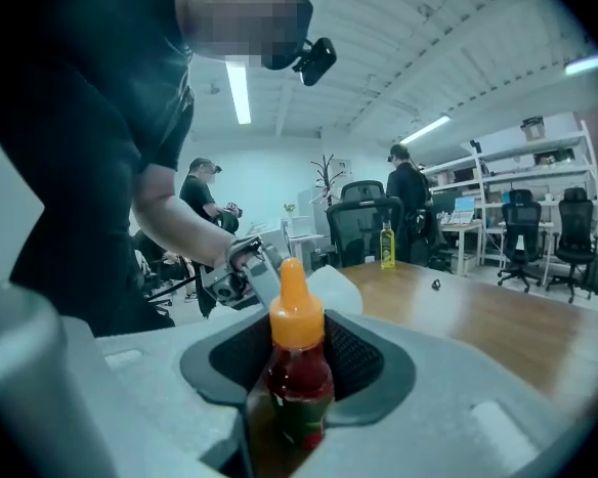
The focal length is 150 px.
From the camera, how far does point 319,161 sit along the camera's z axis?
2992 millimetres

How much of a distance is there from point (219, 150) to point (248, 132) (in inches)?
27.44

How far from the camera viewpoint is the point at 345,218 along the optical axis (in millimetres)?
995

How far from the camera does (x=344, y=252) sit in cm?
107.3

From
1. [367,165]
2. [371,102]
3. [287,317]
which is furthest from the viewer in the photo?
[367,165]

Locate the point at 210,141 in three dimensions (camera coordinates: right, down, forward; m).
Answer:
(-1.776, -1.937, 2.524)

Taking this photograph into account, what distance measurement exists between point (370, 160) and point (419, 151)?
1.511 meters

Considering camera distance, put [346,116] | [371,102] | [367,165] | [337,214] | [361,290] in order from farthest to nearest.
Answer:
[367,165] → [346,116] → [371,102] → [337,214] → [361,290]

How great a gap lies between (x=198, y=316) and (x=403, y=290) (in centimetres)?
194.3

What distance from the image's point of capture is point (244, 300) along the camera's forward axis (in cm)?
23.2

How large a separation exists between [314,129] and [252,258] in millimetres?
3659

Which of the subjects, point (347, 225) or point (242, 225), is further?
point (242, 225)

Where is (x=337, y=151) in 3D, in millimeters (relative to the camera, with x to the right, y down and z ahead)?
(813, -1832, 2942)

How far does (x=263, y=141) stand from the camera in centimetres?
275.2

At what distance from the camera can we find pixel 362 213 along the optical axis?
37.37 inches

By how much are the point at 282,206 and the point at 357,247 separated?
6.797 ft

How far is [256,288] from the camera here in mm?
167

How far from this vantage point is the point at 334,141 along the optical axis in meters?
2.930

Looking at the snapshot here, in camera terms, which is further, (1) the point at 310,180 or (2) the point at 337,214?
(1) the point at 310,180

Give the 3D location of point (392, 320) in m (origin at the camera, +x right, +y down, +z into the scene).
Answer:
(0.183, 0.162, 0.258)

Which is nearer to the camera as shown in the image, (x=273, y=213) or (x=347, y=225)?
(x=347, y=225)

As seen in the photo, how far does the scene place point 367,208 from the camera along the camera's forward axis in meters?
0.927

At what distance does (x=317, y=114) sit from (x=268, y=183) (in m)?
1.663
